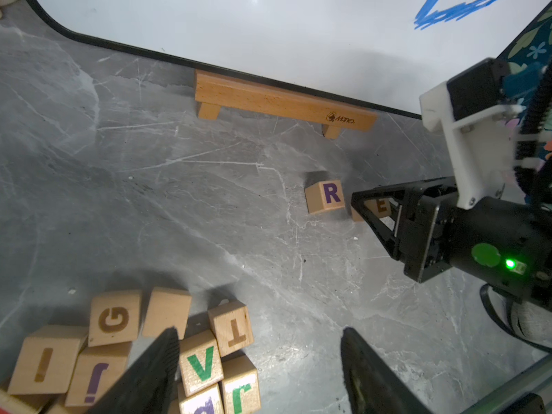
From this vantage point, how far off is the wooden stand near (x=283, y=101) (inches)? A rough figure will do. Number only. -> 9
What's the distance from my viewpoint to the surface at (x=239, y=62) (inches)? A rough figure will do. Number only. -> 8
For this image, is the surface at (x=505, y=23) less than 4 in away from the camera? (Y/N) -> N
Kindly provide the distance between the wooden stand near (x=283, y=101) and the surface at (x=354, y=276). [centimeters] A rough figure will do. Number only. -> 20
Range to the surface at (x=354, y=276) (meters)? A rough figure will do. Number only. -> 0.29
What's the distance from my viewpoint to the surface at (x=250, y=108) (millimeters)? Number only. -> 211
